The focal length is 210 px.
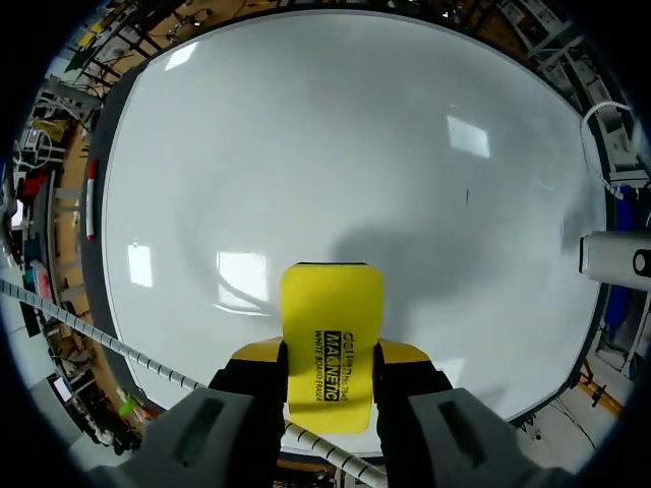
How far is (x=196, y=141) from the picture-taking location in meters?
0.160

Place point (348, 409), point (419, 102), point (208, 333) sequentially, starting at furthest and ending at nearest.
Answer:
point (208, 333) → point (419, 102) → point (348, 409)

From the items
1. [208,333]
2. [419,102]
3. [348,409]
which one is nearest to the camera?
[348,409]

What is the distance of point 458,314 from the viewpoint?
16.4 cm

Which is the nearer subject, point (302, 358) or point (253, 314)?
point (302, 358)

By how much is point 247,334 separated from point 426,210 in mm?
188

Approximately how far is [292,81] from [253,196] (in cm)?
11.5

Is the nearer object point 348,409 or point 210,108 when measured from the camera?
point 348,409

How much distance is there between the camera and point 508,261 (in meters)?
0.157

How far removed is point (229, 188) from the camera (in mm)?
163

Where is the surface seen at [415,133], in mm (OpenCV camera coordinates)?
(71, -96, 151)

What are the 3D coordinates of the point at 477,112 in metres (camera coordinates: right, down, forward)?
(0.147, -0.137, 0.144)

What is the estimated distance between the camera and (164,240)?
17.0 cm

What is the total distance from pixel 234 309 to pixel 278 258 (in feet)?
0.211

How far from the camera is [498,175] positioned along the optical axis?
15.0 centimetres

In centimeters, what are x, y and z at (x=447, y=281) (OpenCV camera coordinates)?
(9.9, 2.8, 16.2)

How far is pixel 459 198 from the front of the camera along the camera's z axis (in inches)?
6.10

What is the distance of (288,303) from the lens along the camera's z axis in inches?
3.70

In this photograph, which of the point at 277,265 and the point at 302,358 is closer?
the point at 302,358

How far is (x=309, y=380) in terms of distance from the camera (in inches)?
3.57

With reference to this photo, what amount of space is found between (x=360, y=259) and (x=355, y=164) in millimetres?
74

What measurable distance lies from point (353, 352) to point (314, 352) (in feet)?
0.059

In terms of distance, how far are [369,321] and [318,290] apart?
28 millimetres
